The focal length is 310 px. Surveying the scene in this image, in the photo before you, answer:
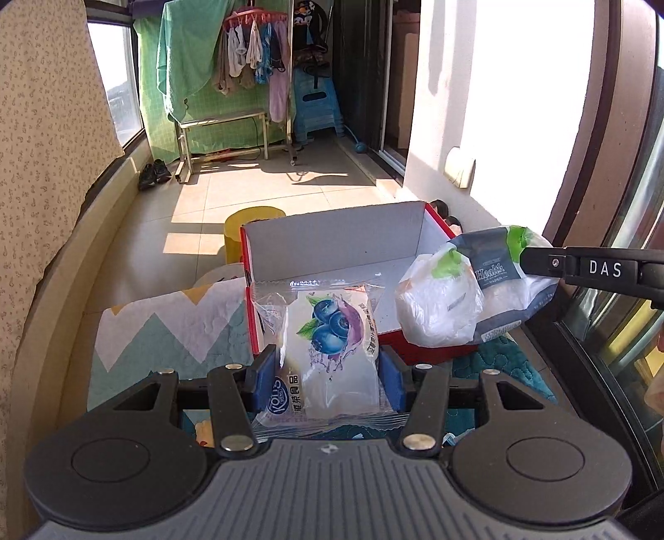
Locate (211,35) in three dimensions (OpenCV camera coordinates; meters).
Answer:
(-0.777, -1.651, 1.556)

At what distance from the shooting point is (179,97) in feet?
5.911

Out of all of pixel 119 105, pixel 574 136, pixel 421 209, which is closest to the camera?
pixel 421 209

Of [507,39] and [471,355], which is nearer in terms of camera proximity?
[471,355]

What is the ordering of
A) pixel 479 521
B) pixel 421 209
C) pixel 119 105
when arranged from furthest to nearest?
pixel 119 105
pixel 421 209
pixel 479 521

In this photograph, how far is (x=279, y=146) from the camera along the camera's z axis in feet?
8.026

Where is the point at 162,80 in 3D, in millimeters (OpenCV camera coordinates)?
(-1172, -1426, 1703)

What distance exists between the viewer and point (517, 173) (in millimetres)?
810

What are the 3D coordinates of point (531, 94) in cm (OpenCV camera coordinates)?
(60.8, -54.0, 65.5)

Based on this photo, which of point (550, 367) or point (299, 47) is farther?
point (299, 47)

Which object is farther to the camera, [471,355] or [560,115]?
[560,115]

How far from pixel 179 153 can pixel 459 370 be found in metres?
2.737

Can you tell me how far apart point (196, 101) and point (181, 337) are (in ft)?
7.383

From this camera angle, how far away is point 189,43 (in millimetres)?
1566

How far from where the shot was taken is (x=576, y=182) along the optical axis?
58.4 centimetres

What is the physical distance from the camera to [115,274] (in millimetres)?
1459

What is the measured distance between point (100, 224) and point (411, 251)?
6.210ft

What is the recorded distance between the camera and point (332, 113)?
2385 millimetres

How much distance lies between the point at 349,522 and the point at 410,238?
471mm

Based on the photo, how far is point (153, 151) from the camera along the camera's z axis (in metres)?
2.304

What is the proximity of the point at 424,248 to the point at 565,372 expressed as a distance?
2.019 ft

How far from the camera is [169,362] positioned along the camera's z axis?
0.392m

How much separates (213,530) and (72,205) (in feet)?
5.286
